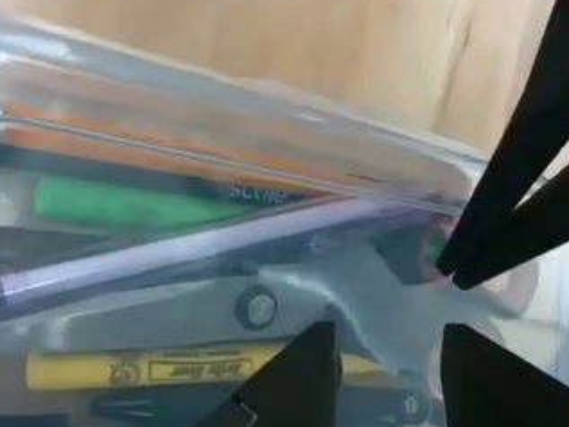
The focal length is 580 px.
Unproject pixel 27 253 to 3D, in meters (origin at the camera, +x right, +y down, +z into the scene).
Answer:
(-0.058, 0.009, 0.136)

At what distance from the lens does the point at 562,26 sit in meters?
0.111

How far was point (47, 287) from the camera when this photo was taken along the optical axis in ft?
0.448

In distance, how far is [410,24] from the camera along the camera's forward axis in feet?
0.643

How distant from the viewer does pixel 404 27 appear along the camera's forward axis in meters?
0.195

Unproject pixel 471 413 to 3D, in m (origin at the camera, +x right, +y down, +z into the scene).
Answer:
(0.028, 0.030, 0.083)

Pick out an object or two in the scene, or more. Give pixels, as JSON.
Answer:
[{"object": "green pen", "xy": [135, 201]}, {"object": "purple pen", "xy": [113, 268]}, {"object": "yellow pen", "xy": [151, 365]}]

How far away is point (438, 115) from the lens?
204 millimetres

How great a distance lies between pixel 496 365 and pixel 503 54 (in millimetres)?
177

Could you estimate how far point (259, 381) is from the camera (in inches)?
3.13

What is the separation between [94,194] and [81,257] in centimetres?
1.6

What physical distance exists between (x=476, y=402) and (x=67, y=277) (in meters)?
0.098

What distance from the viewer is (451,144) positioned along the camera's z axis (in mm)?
209

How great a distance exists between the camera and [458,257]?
0.134 m

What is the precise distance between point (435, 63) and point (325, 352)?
0.143m
